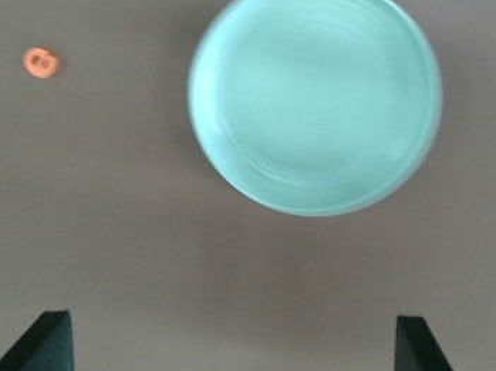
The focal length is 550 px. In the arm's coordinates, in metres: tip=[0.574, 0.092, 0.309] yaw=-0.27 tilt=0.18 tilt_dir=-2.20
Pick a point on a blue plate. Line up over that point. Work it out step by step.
Blue plate: at (317, 84)
Going straight down, the gripper lands at: (281, 92)
Error right in the image ≈ 0.030 m
Error up in the image ≈ 0.006 m
Image right, in the arm's axes = (cos(yaw), sin(yaw)) = (cos(-0.27), sin(-0.27)) = (0.964, -0.267)
Image up, in the arm's axes = (-sin(yaw), cos(yaw)) = (0.267, 0.964)
Move = error right × image right + error up × image up = 0.030 × (0.964, -0.267) + 0.006 × (0.267, 0.964) = (0.031, -0.002) m
Goal = tip + move = (0.574, 0.092) + (0.031, -0.002) = (0.605, 0.090) m
Length of the move = √(0.031² + (-0.002)²) = 0.031 m
Already lined up (within 0.02 m)? 0.031 ≥ 0.02, so no
